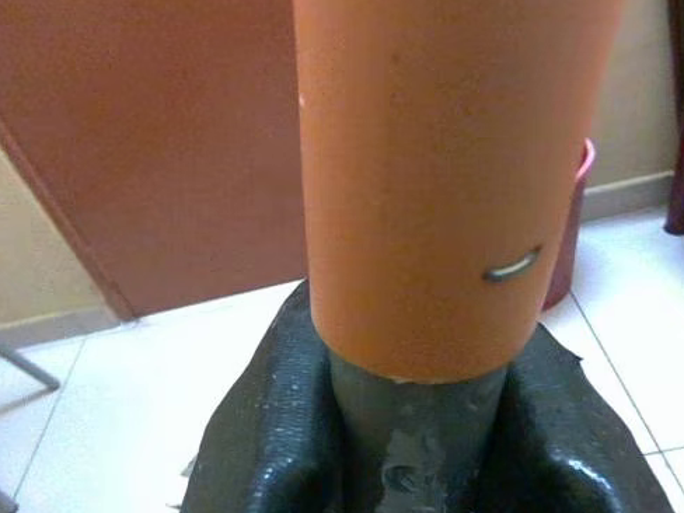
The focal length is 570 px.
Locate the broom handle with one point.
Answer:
[457,146]

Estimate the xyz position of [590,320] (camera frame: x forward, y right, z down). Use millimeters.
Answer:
(1025, 452, 116)

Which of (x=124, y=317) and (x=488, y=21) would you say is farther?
(x=124, y=317)

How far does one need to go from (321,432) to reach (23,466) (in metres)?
1.23

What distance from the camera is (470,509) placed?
75mm

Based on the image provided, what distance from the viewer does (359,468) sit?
0.07 meters

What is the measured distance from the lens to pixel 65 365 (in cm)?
127.1

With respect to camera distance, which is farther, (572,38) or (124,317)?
(124,317)

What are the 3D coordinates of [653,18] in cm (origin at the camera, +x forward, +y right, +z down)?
(100.8, 55.2, -42.1)

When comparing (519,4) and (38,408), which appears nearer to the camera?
(519,4)

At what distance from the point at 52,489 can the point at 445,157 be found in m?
1.17

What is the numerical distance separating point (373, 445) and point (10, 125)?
119.9 cm

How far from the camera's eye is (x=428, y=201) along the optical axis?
0.180 feet

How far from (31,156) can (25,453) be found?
0.57 meters

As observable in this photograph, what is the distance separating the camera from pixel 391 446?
0.208 feet

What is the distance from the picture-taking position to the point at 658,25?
1.02m

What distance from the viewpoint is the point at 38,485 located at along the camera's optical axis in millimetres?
1018

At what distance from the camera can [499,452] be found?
0.07 meters
